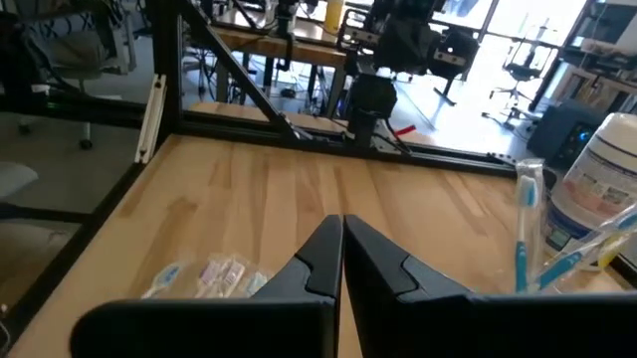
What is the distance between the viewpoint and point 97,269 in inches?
12.83

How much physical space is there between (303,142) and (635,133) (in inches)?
18.67

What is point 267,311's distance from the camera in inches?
1.36

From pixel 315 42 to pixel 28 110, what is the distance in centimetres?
118.8

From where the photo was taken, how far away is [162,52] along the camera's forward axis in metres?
0.513

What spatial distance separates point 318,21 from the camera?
1869 millimetres

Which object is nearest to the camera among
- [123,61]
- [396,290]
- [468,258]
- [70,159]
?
[396,290]

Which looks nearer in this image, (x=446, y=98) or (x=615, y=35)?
(x=615, y=35)

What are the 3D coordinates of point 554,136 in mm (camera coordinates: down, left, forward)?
(-373, -2233, 3008)

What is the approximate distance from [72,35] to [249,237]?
1841mm

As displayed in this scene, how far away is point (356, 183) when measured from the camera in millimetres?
565

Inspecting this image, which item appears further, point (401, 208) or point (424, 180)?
point (424, 180)

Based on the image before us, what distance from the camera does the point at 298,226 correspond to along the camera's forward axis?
1.448 feet

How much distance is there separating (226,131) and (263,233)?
26.2cm

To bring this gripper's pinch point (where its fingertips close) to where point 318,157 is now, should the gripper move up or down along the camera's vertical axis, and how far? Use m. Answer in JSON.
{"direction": "up", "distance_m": 0.055}

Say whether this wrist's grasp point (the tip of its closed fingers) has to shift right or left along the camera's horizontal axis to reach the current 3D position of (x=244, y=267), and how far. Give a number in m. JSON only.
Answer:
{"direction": "left", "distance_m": 0.090}

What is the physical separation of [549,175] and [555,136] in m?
2.931

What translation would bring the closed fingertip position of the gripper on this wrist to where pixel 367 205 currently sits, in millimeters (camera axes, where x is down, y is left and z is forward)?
(27, -70, 406)

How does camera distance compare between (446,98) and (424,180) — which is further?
(446,98)

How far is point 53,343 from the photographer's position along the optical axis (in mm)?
262

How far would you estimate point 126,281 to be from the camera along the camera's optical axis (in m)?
0.320

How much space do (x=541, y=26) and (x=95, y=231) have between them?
5079mm

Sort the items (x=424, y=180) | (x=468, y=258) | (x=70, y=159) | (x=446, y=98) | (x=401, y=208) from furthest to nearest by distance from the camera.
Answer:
(x=446, y=98)
(x=70, y=159)
(x=424, y=180)
(x=401, y=208)
(x=468, y=258)

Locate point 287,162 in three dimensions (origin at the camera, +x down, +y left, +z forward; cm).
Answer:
(-2.5, 5.3, 58.1)

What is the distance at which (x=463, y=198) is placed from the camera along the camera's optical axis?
58.7 cm

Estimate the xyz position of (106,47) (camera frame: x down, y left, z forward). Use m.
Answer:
(-0.717, 1.163, 1.777)

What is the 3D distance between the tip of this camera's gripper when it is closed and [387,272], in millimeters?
42
